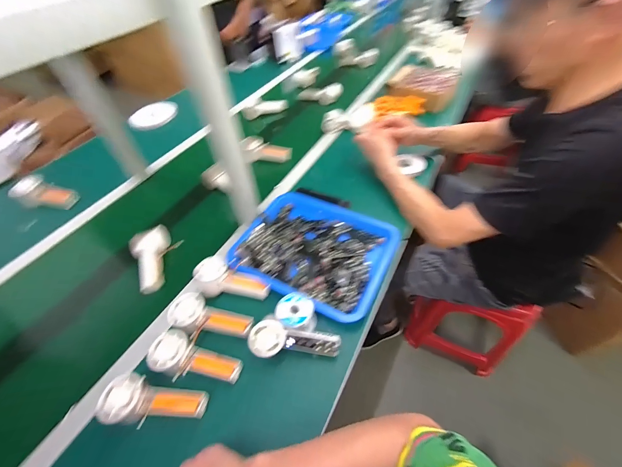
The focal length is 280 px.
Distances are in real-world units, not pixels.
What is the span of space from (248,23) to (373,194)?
1.321 m

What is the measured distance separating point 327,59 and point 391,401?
1.802 m

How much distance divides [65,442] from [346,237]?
2.043 feet

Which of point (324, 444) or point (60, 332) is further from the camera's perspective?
point (60, 332)

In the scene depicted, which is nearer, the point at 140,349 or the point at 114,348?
the point at 140,349

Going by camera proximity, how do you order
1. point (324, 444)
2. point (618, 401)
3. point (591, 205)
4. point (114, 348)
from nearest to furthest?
1. point (324, 444)
2. point (591, 205)
3. point (114, 348)
4. point (618, 401)

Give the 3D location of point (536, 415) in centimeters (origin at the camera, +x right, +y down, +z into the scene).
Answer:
(94.0, 75.8, 115.1)

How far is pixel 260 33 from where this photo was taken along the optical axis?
63.18 inches

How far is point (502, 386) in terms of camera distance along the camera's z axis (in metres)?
1.267

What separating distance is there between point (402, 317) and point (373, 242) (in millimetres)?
736

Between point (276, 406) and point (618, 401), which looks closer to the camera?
point (276, 406)

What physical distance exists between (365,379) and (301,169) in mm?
923

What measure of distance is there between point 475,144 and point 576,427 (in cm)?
113.8

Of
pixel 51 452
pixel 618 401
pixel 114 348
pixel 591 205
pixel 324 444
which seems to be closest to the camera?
pixel 324 444

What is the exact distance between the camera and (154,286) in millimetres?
624

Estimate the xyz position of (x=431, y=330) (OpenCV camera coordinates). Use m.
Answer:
(0.498, 0.399, 1.143)

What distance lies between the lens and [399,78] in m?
1.120

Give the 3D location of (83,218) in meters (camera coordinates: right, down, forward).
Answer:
(-0.654, -0.044, 0.795)

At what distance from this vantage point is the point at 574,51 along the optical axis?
469mm

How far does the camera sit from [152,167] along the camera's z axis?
0.908 m

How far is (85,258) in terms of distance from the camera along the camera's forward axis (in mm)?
816

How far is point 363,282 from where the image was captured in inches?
22.73

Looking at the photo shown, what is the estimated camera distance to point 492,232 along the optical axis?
1.900 ft
